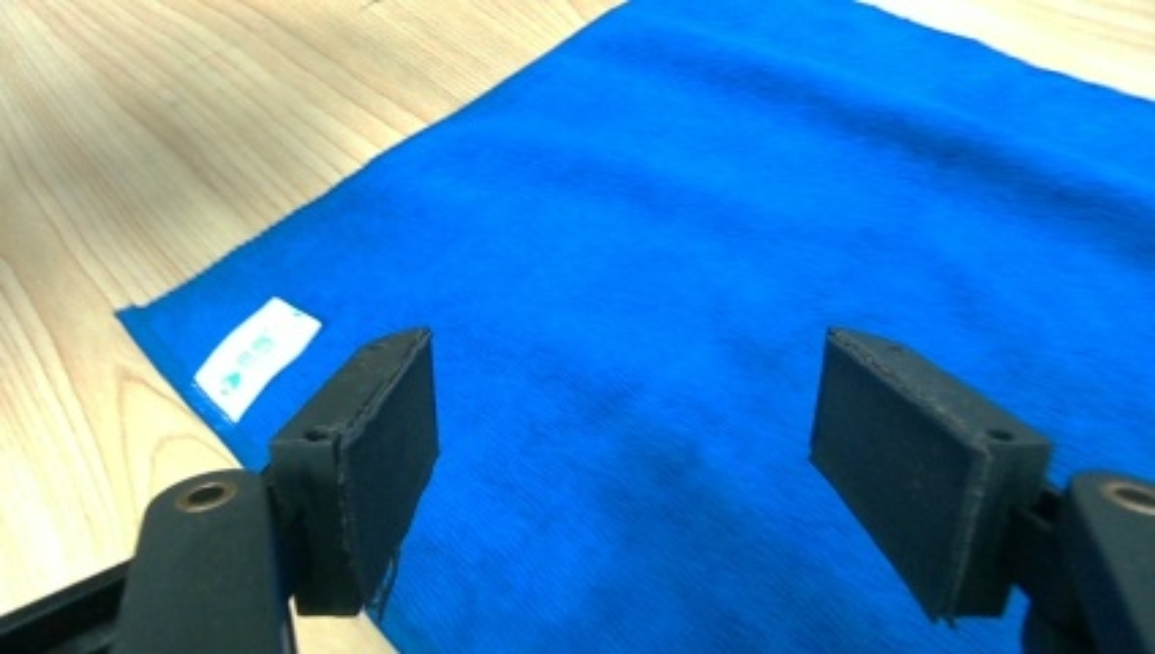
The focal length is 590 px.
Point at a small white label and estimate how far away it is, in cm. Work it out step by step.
Position in the image: (265, 344)
Edges: (211, 400), (295, 311)
Size in the image = √((295 - 211)² + (400 - 311)²) = 122 px
Real size ≈ 3.4 cm
Distance = focal length × real size / size in the image = 590 × 3.4 / 122 = 16.4 cm
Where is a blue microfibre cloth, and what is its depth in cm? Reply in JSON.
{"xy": [758, 170], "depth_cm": 20.1}
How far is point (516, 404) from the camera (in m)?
0.16
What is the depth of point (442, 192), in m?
0.20
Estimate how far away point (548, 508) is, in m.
0.14
